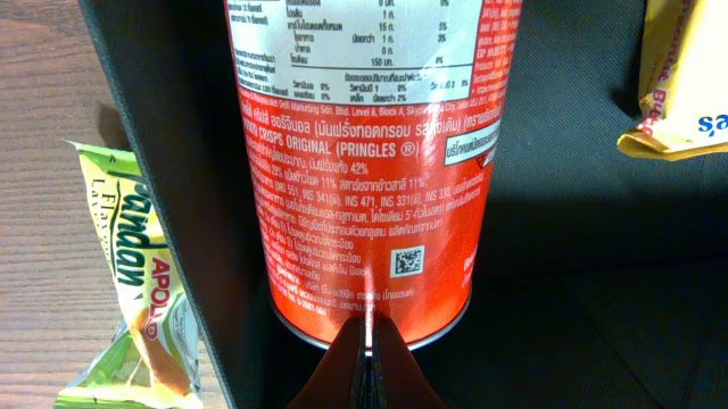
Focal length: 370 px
What is the true 3D distance from the surface at 90,319 to the surface at 496,153 in inches? Answer: 8.3
How far back from the lens is the surface at 41,195 in inches? Answer: 6.3
Given the surface at 612,224 and the surface at 51,383, return the one closer to the camera. Answer: surface at 612,224
Which is nearer to the camera, would you say: the surface at 90,319 or the surface at 496,153? Answer: surface at 496,153
Give me the direct distance from the surface at 612,224 to the surface at 602,284. (Unit: inches) Answer: 1.1
Roughly how far is the surface at 51,383 from the surface at 41,195 in the actual scene in inches? Answer: 4.6
what depth is the surface at 8,86 at
(Unit: inches) Answer: 5.6
